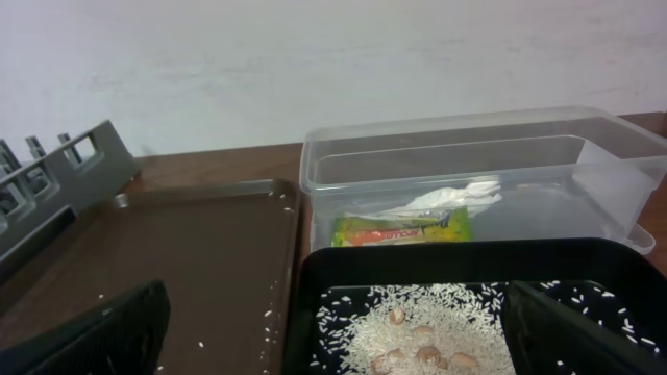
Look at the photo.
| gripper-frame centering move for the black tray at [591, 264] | 22 centimeters right, 10 centimeters down |
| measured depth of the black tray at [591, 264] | 28 centimeters |
